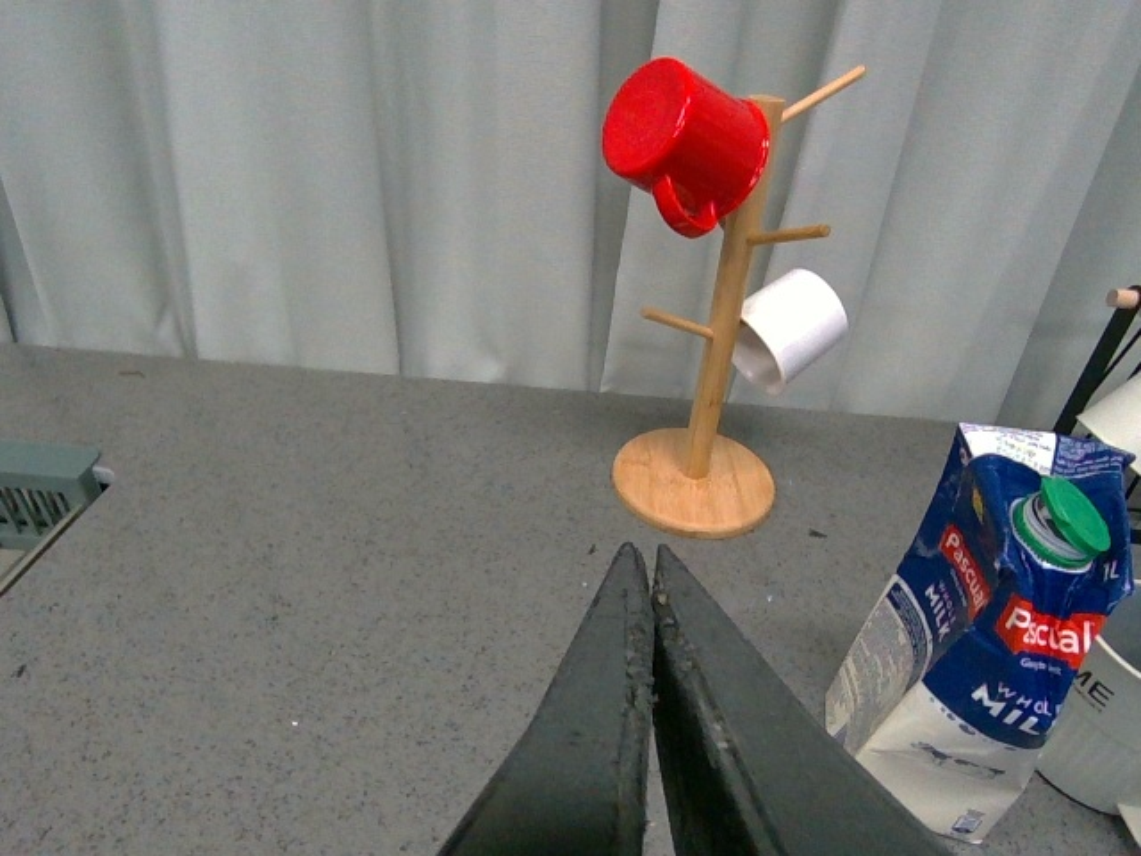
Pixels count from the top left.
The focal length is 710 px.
the red mug max extent (meters) ... 0.094
grip width for the red mug (meters) ... 0.066
the red mug compared to the small white cup, nearer ... red mug
measured depth of the wooden mug tree (meters) ... 0.516
